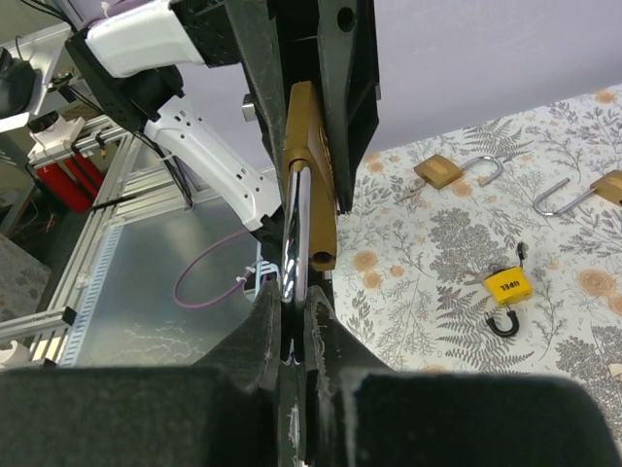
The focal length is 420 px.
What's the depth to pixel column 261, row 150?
88.0 cm
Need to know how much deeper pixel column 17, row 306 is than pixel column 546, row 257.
155.8 cm
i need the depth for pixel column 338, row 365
7.6 cm
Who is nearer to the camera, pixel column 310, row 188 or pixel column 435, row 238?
Pixel column 310, row 188
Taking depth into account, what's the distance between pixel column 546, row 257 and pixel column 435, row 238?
15.0 cm
